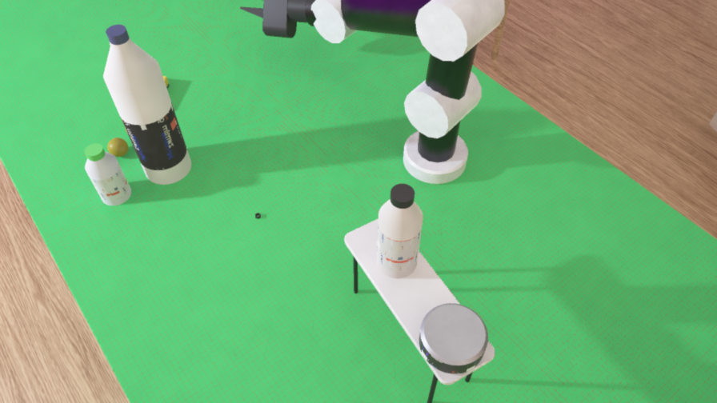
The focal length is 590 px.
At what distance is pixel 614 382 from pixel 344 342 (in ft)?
1.327

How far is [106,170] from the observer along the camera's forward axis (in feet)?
3.354

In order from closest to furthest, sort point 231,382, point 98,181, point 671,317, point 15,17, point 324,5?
point 231,382 < point 671,317 < point 98,181 < point 324,5 < point 15,17

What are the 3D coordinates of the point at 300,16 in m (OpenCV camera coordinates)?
(-0.117, -0.374, 1.198)

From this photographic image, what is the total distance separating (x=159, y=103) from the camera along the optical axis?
986 millimetres

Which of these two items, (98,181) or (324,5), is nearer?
(98,181)

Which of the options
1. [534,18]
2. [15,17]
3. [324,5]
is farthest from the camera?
[534,18]

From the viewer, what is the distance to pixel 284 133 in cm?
119.9

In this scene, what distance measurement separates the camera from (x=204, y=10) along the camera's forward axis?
146.8 centimetres

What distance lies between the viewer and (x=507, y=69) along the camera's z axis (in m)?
2.373

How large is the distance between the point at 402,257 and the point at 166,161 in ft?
1.695

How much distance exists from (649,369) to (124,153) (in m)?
0.987

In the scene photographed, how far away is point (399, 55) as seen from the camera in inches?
53.30

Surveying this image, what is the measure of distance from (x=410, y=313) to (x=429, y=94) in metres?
0.370

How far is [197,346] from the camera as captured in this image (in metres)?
0.913

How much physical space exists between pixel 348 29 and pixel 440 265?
1.612 feet

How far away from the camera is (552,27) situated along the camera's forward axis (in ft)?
8.346

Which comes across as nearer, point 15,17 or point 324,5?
point 324,5

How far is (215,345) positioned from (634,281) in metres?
0.686

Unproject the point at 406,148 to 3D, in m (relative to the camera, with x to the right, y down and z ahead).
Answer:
(0.092, -0.101, 1.124)

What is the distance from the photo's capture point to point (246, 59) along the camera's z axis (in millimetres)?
1348

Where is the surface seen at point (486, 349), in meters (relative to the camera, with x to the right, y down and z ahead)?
(0.165, 0.191, 0.766)

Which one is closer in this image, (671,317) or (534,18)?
(671,317)
